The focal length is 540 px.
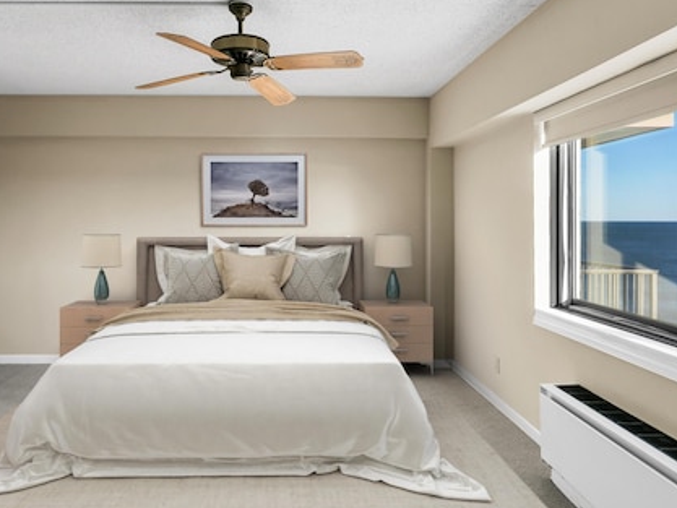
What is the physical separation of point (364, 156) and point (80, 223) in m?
2.79

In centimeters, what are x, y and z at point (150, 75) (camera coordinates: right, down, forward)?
(-149, -142, 413)

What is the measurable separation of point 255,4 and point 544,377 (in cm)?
271

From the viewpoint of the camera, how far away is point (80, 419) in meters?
2.66

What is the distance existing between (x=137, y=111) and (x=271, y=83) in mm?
2365

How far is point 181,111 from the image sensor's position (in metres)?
4.86

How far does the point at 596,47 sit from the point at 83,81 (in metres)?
3.74

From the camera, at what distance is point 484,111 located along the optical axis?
3.74 metres

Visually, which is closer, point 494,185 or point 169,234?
point 494,185

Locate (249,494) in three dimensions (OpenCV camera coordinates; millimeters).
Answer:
(-433, 1147, 2615)

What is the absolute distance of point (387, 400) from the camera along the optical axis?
9.28ft

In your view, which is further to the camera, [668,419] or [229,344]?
[229,344]

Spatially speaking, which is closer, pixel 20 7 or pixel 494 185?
pixel 20 7

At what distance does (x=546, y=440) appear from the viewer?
2.86 meters

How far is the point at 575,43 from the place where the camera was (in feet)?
8.59

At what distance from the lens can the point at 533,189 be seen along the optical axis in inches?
136

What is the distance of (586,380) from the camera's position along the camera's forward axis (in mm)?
2933

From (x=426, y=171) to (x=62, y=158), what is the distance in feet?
11.4

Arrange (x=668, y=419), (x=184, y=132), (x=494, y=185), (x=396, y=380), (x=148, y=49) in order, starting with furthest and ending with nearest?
(x=184, y=132) > (x=494, y=185) > (x=148, y=49) > (x=396, y=380) > (x=668, y=419)

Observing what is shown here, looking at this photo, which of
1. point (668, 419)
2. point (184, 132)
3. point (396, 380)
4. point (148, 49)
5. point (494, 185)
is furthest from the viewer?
point (184, 132)

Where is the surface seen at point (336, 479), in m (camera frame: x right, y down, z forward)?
(-0.02, 1.13, 2.78)

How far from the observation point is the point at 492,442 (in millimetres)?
3436

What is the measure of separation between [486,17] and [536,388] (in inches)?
88.4
